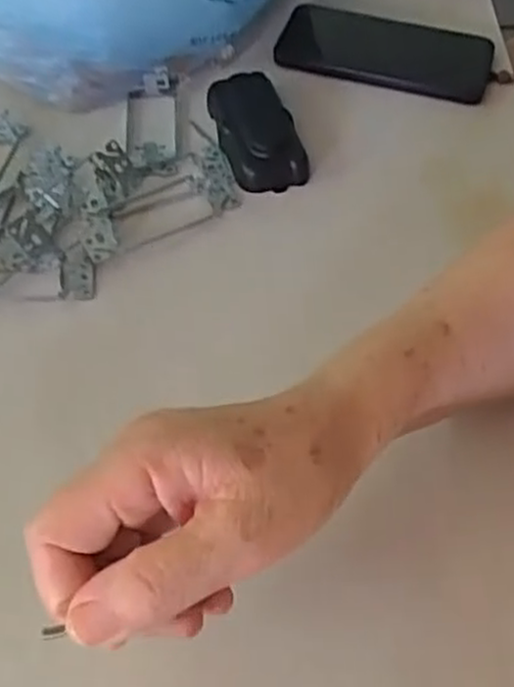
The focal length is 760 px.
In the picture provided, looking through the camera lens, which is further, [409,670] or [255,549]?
[409,670]

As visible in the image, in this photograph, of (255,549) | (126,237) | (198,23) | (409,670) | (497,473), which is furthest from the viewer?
(198,23)

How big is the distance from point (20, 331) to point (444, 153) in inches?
12.47

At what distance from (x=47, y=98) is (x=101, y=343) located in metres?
0.214

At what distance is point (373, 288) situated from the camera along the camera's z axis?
48.8cm

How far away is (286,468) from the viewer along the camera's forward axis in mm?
277

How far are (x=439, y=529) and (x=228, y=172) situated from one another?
288 millimetres

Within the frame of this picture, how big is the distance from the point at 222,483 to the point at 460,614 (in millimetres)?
156

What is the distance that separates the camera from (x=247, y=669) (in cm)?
35.2

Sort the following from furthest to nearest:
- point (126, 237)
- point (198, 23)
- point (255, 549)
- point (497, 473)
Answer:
point (198, 23), point (126, 237), point (497, 473), point (255, 549)

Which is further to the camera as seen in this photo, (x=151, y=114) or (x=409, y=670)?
(x=151, y=114)

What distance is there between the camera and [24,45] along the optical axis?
0.550 m

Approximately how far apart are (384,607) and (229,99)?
36.0 centimetres

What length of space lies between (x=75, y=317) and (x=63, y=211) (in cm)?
7.6

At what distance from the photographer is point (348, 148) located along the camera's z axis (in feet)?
1.800

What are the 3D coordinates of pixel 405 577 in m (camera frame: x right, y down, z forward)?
(0.072, 0.112, 0.360)

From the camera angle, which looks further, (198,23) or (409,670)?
(198,23)

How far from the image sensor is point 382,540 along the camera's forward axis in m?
0.364

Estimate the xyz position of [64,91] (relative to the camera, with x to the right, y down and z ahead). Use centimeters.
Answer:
(-13.9, -18.3, 57.0)

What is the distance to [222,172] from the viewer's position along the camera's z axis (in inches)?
20.92

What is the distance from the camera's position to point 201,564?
0.259m

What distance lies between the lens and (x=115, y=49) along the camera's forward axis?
560 millimetres

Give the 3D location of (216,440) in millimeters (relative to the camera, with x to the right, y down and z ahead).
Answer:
(-14, 35, 276)
